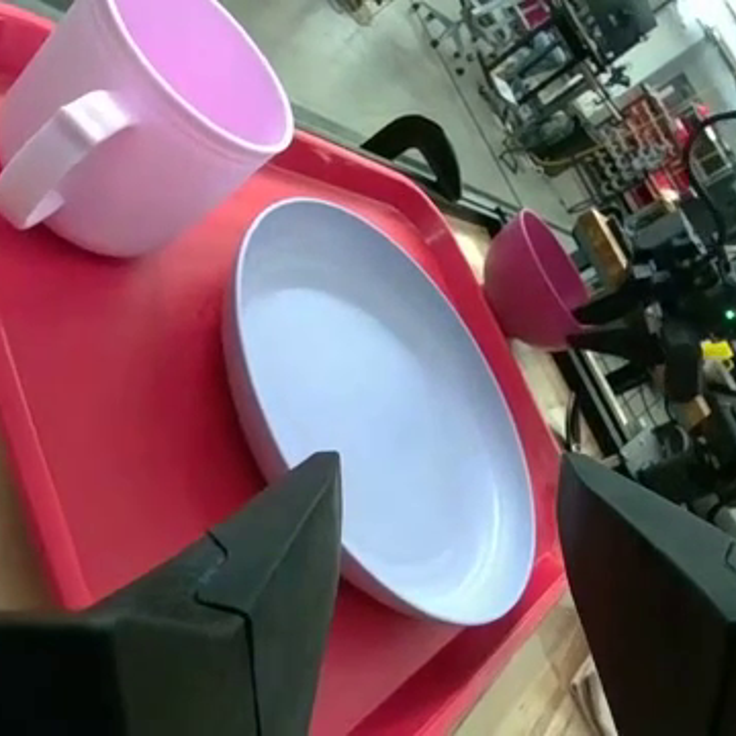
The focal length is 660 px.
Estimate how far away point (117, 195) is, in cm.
24.9
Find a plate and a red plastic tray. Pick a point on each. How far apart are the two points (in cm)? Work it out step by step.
Plate: pixel (360, 375), depth ≈ 40.7 cm
Red plastic tray: pixel (93, 328), depth ≈ 26.6 cm
Offset across the image ≈ 10.2 cm
Depth offset = 40.7 - 26.6 = 14.1 cm
Distance = √(offset across the image² + depth offset²) = √(10.2² + 14.1²) = 17.4 cm
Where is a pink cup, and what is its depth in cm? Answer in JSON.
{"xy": [146, 119], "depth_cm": 22.4}
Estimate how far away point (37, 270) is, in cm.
25.6
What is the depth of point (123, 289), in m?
0.289
